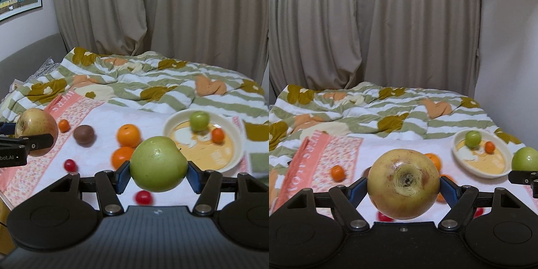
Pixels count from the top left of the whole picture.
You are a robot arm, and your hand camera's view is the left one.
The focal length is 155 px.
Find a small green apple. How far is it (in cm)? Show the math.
Position in the image: (199, 120)
Opposite edges: (189, 122), (209, 120)
Size in pixels = √((209 − 189)² + (122 − 120)²) = 20 px
Physical size ≈ 5.0 cm
Depth = focal length × physical size ÷ size in pixels = 155 × 5.0 ÷ 20 = 38.8 cm
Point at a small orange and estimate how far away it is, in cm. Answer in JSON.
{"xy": [217, 134], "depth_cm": 34.8}
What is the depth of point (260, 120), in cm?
67.8
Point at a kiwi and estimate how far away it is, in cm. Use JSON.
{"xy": [84, 134], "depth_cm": 35.3}
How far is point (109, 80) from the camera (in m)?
0.998
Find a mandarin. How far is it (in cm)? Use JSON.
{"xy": [64, 125], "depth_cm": 39.2}
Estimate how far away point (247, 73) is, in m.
1.270
